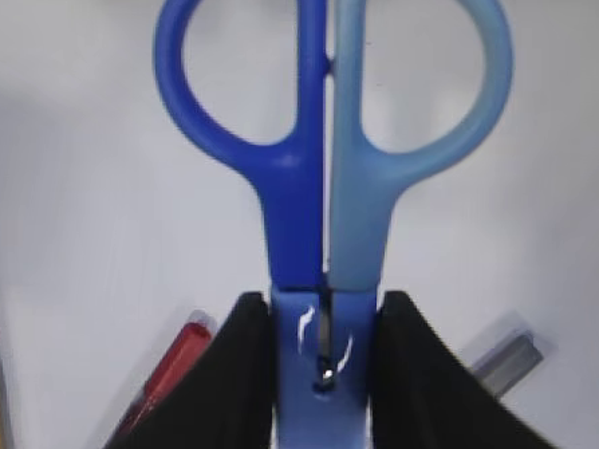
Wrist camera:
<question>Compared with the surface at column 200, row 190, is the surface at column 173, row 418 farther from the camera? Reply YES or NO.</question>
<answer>NO</answer>
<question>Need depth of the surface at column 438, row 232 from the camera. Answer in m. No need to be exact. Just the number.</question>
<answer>0.26</answer>
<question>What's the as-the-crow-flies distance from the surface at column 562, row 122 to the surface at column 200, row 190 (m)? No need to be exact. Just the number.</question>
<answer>0.15</answer>
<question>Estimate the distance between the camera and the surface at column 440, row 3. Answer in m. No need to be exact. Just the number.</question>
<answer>0.25</answer>
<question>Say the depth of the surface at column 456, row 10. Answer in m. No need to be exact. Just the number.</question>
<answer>0.25</answer>
